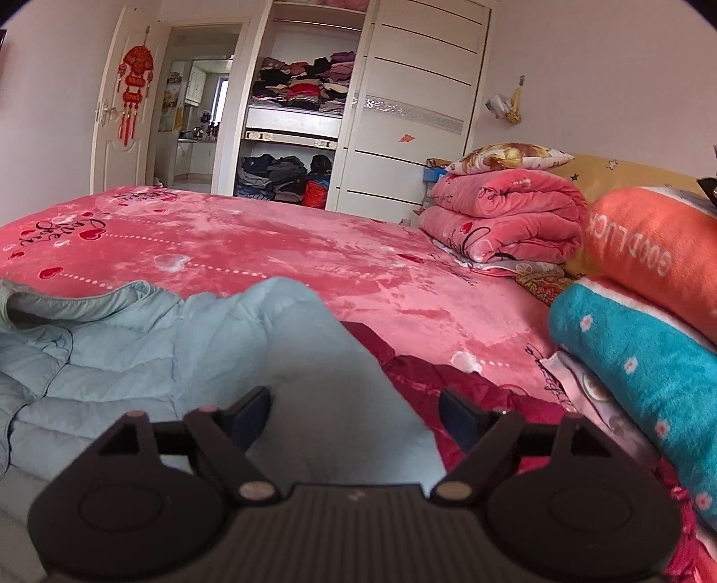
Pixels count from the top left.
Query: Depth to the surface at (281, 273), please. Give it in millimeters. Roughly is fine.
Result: 593 mm from the camera.
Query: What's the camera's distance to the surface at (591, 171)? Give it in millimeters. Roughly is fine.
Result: I'd say 904 mm.
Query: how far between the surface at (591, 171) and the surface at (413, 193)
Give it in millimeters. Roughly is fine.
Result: Best guess: 1385 mm.
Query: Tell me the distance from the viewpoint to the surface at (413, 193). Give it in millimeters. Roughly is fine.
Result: Its depth is about 2175 mm.
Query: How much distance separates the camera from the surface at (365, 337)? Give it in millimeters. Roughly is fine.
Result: It's 388 mm away.
